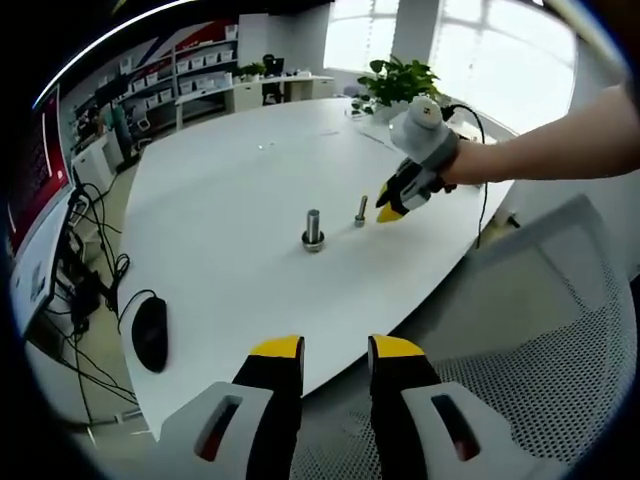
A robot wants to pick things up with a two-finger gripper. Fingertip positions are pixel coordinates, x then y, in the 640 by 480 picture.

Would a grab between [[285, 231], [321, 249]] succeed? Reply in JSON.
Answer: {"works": false, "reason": "misses"}

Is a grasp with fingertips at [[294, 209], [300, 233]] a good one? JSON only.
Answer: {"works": false, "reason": "slips"}

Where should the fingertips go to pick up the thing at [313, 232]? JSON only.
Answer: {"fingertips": [[296, 221], [330, 238]]}

